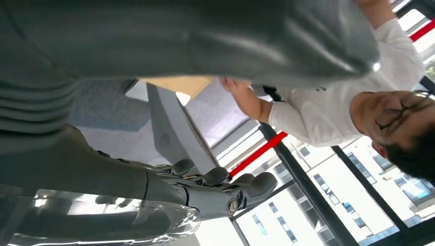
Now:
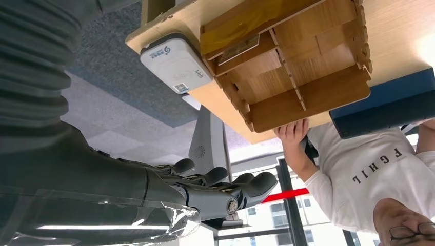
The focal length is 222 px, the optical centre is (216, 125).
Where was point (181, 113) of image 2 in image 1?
[137, 113]
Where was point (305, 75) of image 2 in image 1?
out of view
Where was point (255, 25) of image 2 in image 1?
out of view
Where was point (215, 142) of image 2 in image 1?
[177, 124]
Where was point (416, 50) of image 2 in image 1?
out of view
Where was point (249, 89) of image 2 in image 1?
out of view
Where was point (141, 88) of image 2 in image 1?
[75, 101]
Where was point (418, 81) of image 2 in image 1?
out of view
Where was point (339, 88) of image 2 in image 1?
out of view
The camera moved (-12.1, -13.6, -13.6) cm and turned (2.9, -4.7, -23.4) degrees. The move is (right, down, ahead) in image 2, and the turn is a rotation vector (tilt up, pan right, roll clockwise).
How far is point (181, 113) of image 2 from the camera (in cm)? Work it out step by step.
Same point in image 1: (137, 113)
Lens distortion: small
Corrected for the turn = (137, 113) rotated by (-2.9, 4.7, 23.4) degrees = (165, 98)
Shift in x = 165 - 181 = -16 px
Pixels from centre = 165 - 216 = -51 px
Depth = (focal length * move right - pixels from centre * move ahead) / shift = (222 * (-12.1) - (-51) * (-13.6)) / (-16) = (-2686.2 - 693.6) / (-16) = -3379.8 / (-16) = 211.2 cm
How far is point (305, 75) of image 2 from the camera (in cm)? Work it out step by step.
Same point in image 1: out of view, so can't triangulate
Estimated depth ~ 36.9 cm
